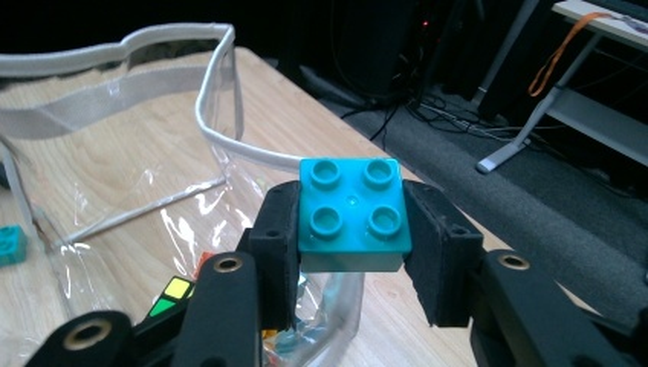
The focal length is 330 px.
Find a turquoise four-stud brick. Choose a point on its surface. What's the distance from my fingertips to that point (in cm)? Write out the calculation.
Where the fingertips would meet: at (349, 203), depth ≈ 11.2 cm
Turquoise four-stud brick: at (353, 225), depth ≈ 9.4 cm
Forward = object depth − fingertip depth = 9.4 − 11.2 = -1.8 cm
Right of the fingertips ≈ 0.0 cm
Down from the fingertips ≈ 0.5 cm
Distance = √(forward² + right² + down²) = √((-1.8)² + 0.0² + 0.5²) = 1.9 cm
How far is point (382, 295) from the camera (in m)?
0.350
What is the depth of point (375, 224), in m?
0.093
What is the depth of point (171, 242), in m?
0.350
